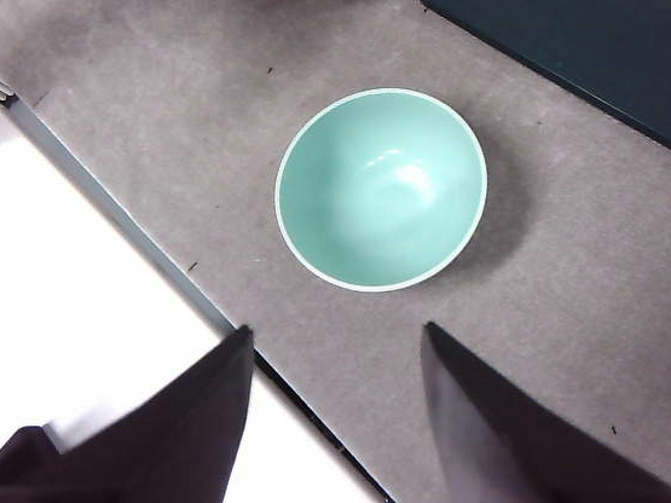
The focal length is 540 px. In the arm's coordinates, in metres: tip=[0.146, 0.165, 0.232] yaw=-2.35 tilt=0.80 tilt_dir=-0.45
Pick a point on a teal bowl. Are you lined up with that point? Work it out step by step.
Teal bowl: at (380, 191)
Spot straight below the gripper: (450, 395)
Offset right in the image ≈ -0.035 m
Offset up in the image ≈ 0.126 m
Image right, in the arm's axes = (cos(yaw), sin(yaw)) = (cos(-2.35), sin(-2.35)) = (-0.703, -0.711)
Image up, in the arm's axes = (-sin(yaw), cos(yaw)) = (0.711, -0.703)
Move = offset right × image right + offset up × image up = -0.035 × (-0.703, -0.711) + 0.126 × (0.711, -0.703) = (0.114, -0.064) m
Goal = tip + move = (0.146, 0.165) + (0.114, -0.064) = (0.260, 0.101) m
Distance to move = √(0.114² + (-0.064)²) = 0.131 m
Lined up (within 0.02 m)? 0.131 ≥ 0.02, so no
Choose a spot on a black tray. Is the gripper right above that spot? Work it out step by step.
Black tray: at (600, 6)
Spot straight below the gripper: (450, 395)
Offset right in the image ≈ 0.112 m
Offset up in the image ≈ 0.238 m
Image right, in the arm's axes = (cos(yaw), sin(yaw)) = (cos(-2.35), sin(-2.35)) = (-0.703, -0.711)
Image up, in the arm's axes = (-sin(yaw), cos(yaw)) = (0.711, -0.703)
Move = offset right × image right + offset up × image up = 0.112 × (-0.703, -0.711) + 0.238 × (0.711, -0.703) = (0.090, -0.247) m
Goal = tip + move = (0.146, 0.165) + (0.090, -0.247) = (0.236, -0.082) m
Distance to move = √(0.090² + (-0.247)²) = 0.263 m
Lined up (within 0.02 m)? 0.263 ≥ 0.02, so no
